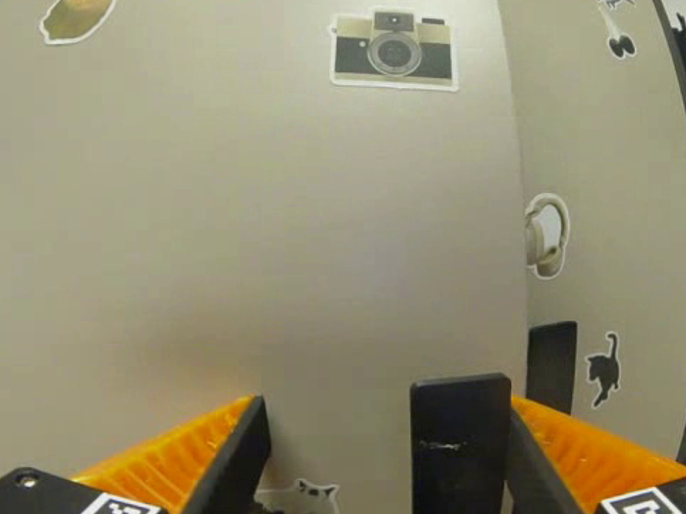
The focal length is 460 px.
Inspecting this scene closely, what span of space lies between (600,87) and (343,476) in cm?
29.7

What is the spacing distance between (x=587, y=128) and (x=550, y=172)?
2.01 inches

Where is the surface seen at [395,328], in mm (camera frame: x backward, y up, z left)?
(-138, -25, -16)

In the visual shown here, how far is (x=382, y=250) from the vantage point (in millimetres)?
138

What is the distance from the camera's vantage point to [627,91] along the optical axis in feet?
0.849

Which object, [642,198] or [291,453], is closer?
[291,453]

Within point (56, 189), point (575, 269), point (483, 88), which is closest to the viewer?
point (56, 189)

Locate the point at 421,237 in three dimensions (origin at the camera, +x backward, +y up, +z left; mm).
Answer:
(-140, 7, -24)

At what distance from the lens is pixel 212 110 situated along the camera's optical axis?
0.132 m

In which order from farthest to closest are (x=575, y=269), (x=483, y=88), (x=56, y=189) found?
(x=575, y=269), (x=483, y=88), (x=56, y=189)

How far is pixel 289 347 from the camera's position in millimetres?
134

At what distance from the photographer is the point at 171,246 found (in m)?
0.130

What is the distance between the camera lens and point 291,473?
13.3 cm

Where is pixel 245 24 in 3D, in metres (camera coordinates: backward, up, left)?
(-0.133, 0.088, 0.035)

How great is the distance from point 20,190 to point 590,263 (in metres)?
0.286

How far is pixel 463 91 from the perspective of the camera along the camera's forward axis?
143mm

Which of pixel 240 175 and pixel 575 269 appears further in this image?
pixel 575 269

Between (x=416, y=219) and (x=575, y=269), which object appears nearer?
(x=416, y=219)

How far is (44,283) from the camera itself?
12.3cm

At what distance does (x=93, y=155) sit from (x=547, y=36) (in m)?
0.273

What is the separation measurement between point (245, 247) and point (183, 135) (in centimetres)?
4.4

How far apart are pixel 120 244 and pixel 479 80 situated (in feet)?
0.446

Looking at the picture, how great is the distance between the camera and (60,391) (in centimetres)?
12.3
